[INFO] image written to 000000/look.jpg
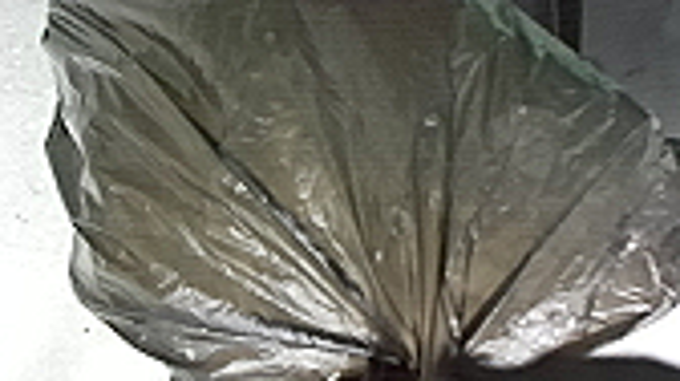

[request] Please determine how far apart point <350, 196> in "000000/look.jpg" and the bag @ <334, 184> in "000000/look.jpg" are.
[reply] 0.3 inches.
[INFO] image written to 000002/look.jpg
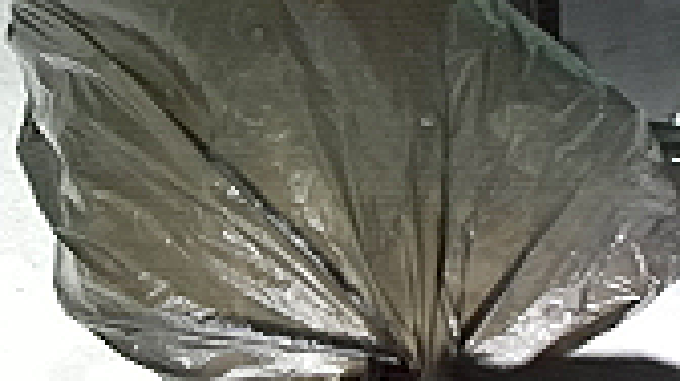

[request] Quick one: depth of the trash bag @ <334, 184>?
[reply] 5.4 inches.
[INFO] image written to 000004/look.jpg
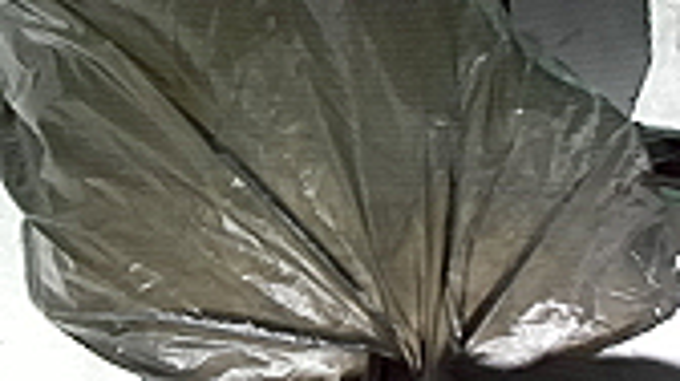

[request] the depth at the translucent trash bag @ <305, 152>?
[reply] 5.1 inches.
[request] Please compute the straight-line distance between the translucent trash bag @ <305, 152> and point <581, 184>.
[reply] 4.1 inches.
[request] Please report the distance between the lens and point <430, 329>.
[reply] 5.1 inches.
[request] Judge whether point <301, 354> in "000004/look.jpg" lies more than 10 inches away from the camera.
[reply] No.
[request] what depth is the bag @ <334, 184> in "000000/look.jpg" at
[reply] 5.0 inches.
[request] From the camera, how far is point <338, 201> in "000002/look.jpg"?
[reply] 5.4 inches.
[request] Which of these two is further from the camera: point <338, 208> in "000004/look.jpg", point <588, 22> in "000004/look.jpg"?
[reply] Point <588, 22> in "000004/look.jpg".
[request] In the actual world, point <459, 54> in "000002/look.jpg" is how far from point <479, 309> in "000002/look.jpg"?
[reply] 3.8 inches.
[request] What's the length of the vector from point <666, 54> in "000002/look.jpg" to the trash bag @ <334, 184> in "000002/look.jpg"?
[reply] 24.0 inches.
